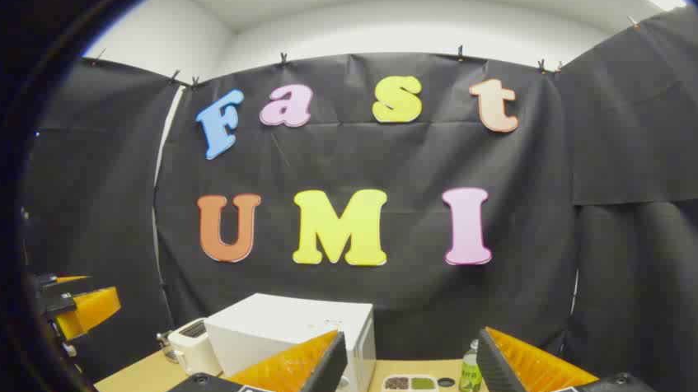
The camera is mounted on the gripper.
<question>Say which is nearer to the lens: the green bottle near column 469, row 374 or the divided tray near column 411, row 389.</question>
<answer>The green bottle</answer>
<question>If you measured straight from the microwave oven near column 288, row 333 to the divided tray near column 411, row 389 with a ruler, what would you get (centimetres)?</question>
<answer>Around 40.3 cm</answer>
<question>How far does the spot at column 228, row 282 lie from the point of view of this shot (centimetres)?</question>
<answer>Around 103.4 cm</answer>
